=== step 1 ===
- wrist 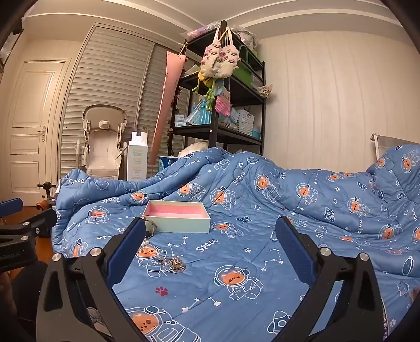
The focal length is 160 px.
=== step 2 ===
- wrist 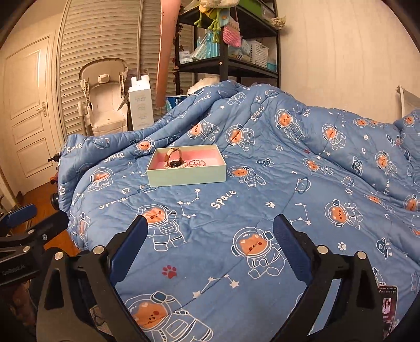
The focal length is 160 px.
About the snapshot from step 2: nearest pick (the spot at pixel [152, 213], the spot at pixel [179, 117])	the spot at pixel [152, 213]
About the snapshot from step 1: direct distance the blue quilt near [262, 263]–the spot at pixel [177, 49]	2508 millimeters
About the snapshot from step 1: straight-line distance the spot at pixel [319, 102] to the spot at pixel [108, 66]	2215 millimeters
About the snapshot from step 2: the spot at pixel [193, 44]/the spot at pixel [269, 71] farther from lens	the spot at pixel [193, 44]
